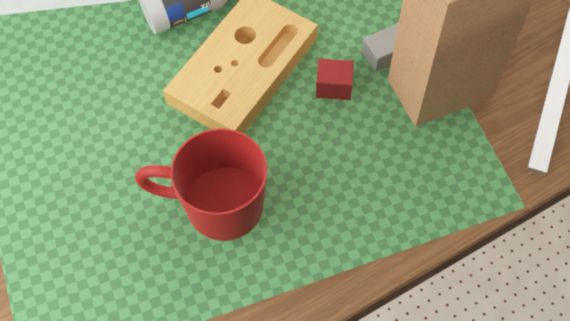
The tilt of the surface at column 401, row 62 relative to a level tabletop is 90°.
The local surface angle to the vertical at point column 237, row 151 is 4°.
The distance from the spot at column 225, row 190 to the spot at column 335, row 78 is 14.4 cm.
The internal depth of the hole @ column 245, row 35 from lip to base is 1.8 cm.
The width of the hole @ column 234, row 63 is 0.8 cm.
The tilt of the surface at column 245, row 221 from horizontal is 85°.
